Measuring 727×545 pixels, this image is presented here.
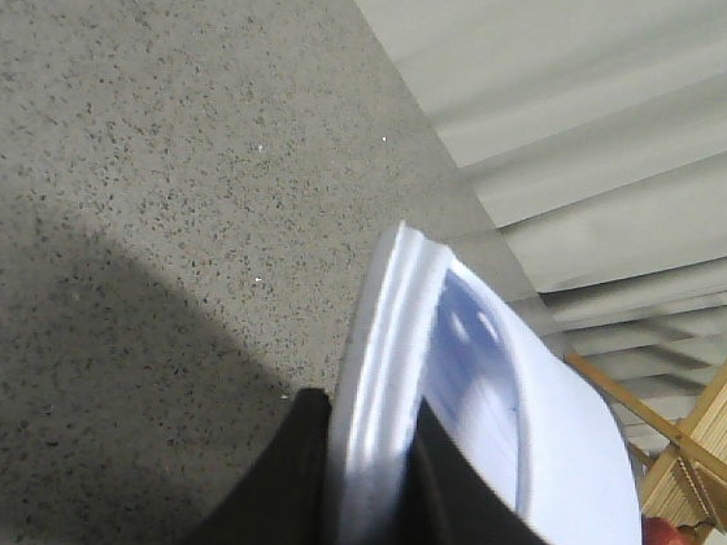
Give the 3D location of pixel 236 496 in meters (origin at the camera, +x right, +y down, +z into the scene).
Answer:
(-0.016, 0.027, 0.080)

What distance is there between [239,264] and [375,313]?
23.1 cm

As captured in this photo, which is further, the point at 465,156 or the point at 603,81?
the point at 465,156

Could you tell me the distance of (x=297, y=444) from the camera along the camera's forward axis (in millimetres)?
92

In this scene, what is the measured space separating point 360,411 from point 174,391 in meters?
0.19

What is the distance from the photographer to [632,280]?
0.95 meters

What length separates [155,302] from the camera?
26.5 cm

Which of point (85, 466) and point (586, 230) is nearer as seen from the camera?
point (85, 466)

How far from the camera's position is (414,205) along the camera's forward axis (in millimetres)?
562

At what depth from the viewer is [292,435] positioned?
95 millimetres

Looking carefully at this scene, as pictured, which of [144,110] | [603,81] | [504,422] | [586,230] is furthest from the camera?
[586,230]

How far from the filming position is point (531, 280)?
2.983 ft

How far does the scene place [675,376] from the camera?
4.022 feet

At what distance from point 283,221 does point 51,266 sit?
0.16m

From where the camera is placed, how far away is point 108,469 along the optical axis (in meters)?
0.23

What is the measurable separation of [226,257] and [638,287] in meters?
0.80

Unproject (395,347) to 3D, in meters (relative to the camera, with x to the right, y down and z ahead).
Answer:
(0.005, 0.011, 0.096)

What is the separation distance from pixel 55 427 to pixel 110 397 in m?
0.02

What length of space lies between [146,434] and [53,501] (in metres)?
0.04

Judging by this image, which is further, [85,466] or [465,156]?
[465,156]

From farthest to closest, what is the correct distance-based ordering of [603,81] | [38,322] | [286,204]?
[603,81] → [286,204] → [38,322]

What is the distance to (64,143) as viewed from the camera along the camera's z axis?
242 mm

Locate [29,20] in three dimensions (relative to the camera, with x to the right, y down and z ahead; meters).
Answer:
(-0.126, -0.095, 0.241)
